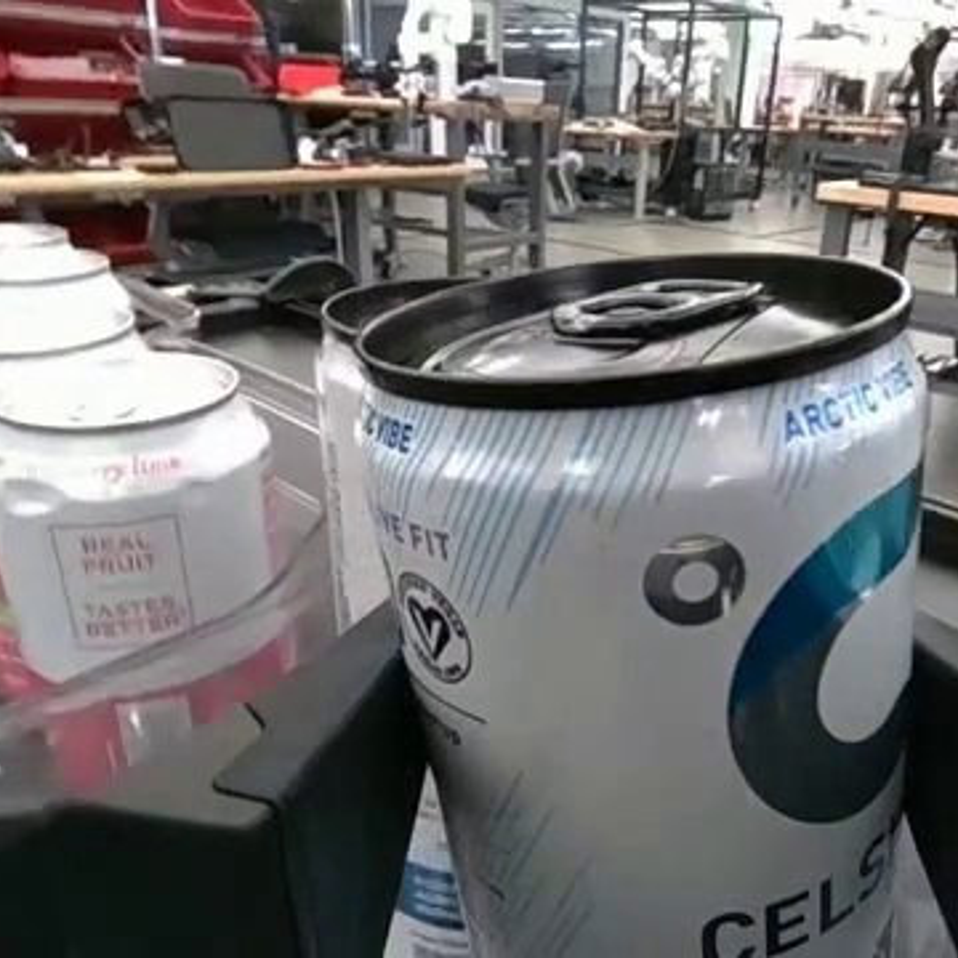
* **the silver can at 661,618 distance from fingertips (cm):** 4.1
